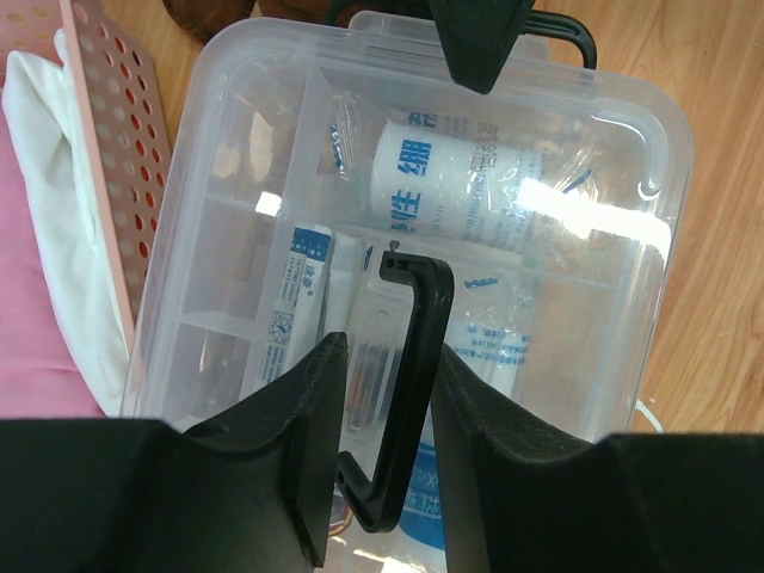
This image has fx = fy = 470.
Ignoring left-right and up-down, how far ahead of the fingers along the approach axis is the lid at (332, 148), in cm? 5.7 cm
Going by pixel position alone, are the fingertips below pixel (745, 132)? yes
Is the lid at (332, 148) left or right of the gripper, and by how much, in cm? left: 2.0 cm
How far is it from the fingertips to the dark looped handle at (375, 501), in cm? 4.7 cm
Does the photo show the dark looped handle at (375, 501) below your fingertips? yes
